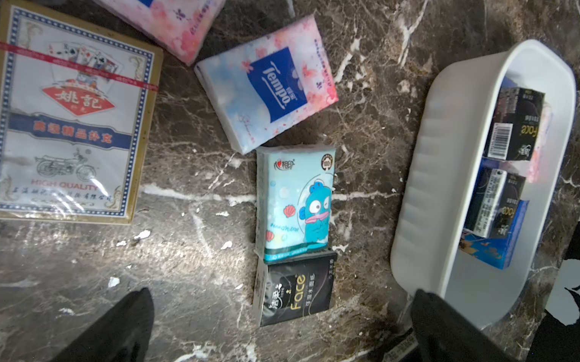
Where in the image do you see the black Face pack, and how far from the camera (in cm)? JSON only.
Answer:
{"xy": [295, 289], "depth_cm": 19.7}

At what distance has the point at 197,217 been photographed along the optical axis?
17.2 cm

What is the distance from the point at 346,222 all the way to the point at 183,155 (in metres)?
0.150

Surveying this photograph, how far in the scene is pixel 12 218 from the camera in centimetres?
11.5

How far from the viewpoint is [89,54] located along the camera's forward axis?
0.363ft

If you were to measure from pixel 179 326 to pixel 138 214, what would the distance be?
0.082 m

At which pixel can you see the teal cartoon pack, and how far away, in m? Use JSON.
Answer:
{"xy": [295, 200], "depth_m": 0.169}

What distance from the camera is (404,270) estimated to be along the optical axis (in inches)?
9.90

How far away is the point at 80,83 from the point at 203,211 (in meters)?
0.093

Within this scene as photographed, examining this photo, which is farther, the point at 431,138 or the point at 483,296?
the point at 483,296

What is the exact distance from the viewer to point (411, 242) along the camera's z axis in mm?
243

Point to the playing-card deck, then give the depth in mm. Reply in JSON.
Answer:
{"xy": [67, 112], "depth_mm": 113}

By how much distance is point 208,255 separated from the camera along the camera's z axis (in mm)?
182

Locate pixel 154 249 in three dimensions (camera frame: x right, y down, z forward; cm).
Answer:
(-8.6, 4.0, 16.4)

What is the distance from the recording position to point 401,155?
251 mm

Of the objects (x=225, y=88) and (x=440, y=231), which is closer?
(x=225, y=88)

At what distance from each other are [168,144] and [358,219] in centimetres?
17.4

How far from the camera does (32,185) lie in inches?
4.51

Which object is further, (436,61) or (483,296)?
(483,296)

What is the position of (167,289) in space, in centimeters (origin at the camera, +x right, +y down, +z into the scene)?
(-8.1, 6.7, 17.5)
